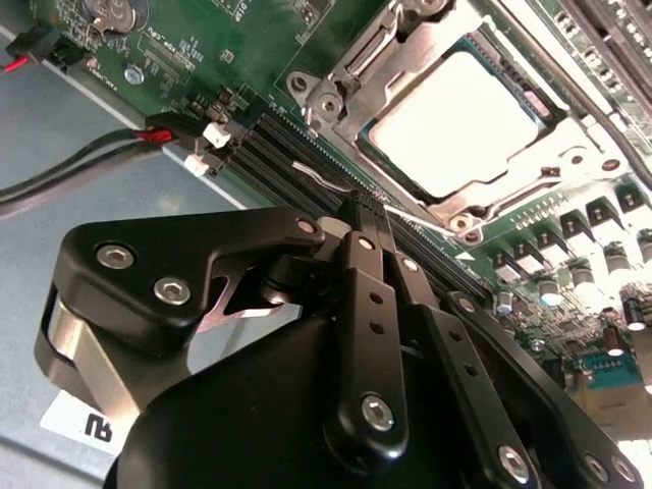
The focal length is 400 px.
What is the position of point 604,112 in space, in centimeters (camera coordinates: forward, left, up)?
(12.1, -8.5, 3.9)

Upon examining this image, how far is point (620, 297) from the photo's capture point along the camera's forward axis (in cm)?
17.3

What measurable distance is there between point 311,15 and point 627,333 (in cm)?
19.5

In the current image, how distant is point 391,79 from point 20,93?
0.455 feet

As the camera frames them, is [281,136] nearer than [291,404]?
No

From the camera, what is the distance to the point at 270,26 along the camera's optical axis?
0.133 m

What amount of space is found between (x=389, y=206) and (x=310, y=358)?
0.342ft

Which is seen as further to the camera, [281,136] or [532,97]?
[281,136]

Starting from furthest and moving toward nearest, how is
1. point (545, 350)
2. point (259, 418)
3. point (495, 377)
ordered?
point (545, 350) > point (495, 377) > point (259, 418)

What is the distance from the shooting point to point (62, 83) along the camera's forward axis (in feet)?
0.528

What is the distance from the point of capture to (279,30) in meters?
0.132

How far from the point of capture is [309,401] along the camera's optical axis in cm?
6.9

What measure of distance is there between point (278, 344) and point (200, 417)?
2.2 cm

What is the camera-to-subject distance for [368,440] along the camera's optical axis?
0.193 feet

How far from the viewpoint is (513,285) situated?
0.186 m

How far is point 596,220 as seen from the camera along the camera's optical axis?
14.5cm

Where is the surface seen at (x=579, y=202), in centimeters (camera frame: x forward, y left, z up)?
(14.6, -9.3, 1.5)
